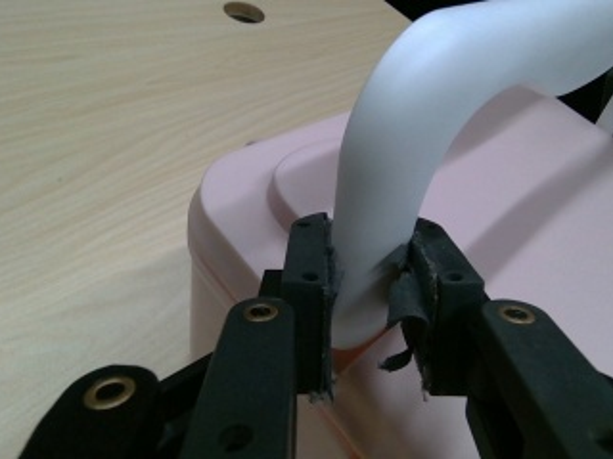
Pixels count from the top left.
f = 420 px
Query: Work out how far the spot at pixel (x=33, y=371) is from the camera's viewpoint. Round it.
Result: 9 inches
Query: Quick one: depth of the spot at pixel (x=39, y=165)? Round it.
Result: 12 inches
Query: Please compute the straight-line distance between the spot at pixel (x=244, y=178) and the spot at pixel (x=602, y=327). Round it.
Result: 6 inches
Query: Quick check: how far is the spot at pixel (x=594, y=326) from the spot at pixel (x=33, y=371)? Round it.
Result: 10 inches
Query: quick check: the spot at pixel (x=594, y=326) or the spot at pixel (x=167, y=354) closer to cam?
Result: The spot at pixel (x=594, y=326)
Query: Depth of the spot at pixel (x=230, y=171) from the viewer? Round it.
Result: 7 inches
